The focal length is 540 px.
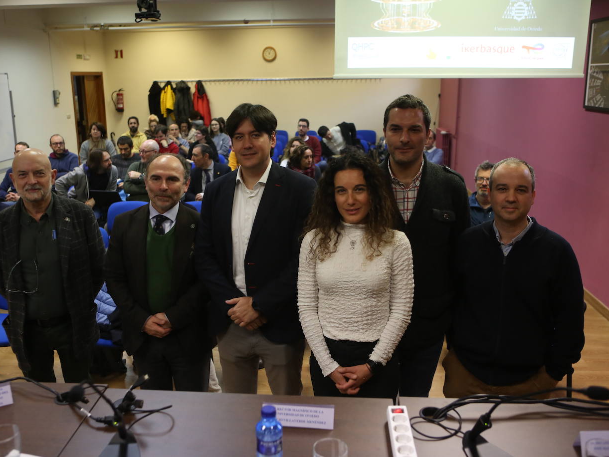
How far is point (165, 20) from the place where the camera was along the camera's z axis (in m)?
9.62

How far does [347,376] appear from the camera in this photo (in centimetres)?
181

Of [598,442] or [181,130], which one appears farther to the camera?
[181,130]

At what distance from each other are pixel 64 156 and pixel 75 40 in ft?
14.5

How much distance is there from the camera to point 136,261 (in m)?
2.18

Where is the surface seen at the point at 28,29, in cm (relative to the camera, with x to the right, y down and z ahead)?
(-436, -314, 836)

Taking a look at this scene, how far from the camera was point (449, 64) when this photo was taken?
4.30 metres

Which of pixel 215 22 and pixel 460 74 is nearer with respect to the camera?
pixel 460 74

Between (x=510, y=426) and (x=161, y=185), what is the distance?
1.51 m

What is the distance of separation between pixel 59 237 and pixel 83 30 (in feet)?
30.0

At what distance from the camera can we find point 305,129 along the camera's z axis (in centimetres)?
900

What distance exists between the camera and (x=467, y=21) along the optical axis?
13.9ft

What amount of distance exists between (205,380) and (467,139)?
7602mm

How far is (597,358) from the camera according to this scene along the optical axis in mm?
3736

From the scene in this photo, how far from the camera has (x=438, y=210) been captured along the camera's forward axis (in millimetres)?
1984

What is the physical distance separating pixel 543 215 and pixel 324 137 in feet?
14.3

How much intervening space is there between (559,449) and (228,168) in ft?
15.5

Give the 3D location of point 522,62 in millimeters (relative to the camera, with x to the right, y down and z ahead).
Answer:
(1701, -1299, 4242)

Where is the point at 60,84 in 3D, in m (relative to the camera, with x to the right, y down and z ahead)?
(-4.28, -2.52, 9.31)

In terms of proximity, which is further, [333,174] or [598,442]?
[333,174]

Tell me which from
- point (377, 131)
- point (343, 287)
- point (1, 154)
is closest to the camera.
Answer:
point (343, 287)

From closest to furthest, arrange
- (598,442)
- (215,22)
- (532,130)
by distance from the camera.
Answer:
(598,442)
(532,130)
(215,22)

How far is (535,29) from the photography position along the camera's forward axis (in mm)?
4197
